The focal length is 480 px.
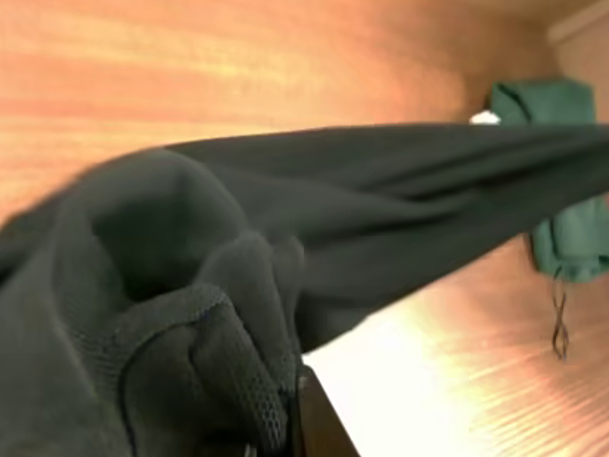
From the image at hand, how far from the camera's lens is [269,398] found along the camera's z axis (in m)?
0.079

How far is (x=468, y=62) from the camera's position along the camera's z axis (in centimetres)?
68.9

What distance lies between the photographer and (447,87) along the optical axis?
640 mm

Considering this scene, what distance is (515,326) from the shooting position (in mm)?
570

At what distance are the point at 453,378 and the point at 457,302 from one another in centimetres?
8.1

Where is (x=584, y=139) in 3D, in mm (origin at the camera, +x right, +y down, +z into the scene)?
(123, -39, 215)

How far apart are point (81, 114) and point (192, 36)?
5.41 inches

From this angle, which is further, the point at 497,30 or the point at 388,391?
the point at 497,30

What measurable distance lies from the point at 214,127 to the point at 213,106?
0.071 feet

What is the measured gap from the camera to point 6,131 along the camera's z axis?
324mm

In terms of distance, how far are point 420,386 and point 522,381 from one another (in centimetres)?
15.9

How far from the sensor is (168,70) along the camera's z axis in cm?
41.2

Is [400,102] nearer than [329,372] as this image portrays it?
No

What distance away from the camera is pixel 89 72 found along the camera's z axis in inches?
14.58

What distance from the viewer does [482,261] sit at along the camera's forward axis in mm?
573

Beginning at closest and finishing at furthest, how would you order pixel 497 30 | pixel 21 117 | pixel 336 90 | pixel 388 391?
pixel 21 117, pixel 388 391, pixel 336 90, pixel 497 30

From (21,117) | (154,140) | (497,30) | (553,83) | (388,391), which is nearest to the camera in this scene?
(21,117)

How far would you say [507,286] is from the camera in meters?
0.585

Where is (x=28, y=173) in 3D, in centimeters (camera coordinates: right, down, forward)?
(-19.4, -3.9, 32.5)

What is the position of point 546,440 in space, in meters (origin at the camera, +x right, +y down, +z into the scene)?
(0.267, 0.234, 0.542)

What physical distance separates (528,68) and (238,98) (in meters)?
0.560

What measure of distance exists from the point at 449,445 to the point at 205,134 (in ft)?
1.209

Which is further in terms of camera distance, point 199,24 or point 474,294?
point 474,294
